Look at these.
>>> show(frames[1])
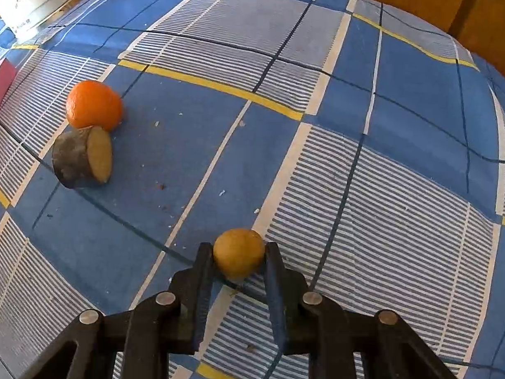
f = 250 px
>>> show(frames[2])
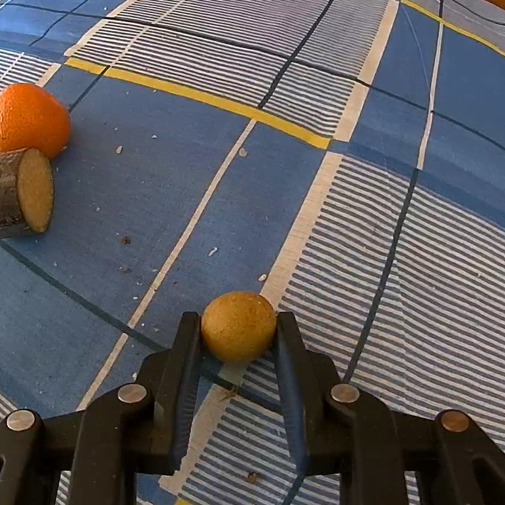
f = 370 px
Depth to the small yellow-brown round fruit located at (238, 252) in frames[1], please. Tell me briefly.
Depth: 107 mm.
